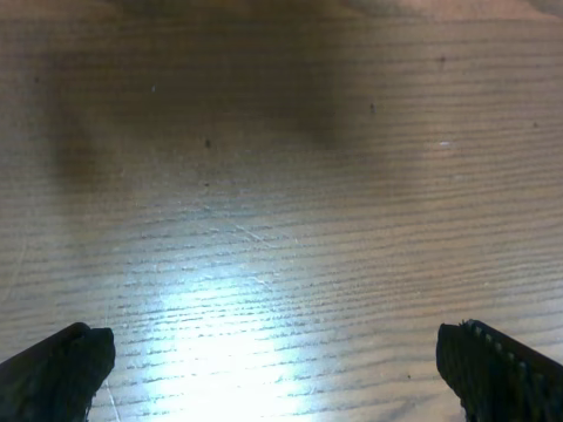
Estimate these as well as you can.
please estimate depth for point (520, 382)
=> 70 millimetres
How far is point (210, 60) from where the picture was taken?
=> 140 millimetres
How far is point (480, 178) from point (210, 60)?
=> 131 millimetres
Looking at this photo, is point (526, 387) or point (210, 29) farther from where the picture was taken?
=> point (210, 29)
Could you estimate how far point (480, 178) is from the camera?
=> 178 millimetres
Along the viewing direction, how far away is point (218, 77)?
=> 142 millimetres
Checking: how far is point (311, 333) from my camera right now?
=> 171 millimetres
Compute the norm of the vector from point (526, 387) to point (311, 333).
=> 110 millimetres
